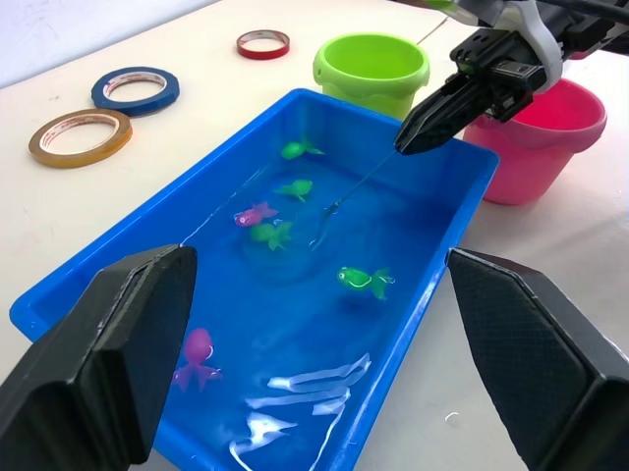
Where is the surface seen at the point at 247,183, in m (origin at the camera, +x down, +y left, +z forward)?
(-0.047, 0.058, 0.343)

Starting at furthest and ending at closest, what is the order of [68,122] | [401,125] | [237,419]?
1. [68,122]
2. [401,125]
3. [237,419]

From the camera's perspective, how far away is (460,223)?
0.787 feet

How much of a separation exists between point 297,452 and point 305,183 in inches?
8.78

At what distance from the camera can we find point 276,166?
365 mm

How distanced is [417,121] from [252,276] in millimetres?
164

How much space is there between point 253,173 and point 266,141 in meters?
0.03

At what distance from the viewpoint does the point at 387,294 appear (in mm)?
273

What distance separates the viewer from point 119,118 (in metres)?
0.45

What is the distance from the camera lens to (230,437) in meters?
0.22

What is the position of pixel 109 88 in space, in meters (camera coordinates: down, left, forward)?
(-0.194, 0.267, 0.503)

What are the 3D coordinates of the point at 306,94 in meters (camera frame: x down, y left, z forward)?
(-0.128, 0.006, 0.347)

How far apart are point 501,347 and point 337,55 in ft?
1.30

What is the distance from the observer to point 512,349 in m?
0.07

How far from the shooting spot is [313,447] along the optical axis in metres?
0.21

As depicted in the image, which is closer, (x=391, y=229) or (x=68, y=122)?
(x=391, y=229)

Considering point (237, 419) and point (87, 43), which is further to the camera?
point (87, 43)

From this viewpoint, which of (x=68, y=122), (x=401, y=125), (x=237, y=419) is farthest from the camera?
(x=68, y=122)

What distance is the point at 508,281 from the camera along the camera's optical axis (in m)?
0.07

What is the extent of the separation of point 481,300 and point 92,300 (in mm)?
76

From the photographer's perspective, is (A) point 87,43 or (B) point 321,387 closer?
(B) point 321,387

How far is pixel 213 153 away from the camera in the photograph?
294 mm

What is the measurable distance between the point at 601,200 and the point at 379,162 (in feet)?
0.77
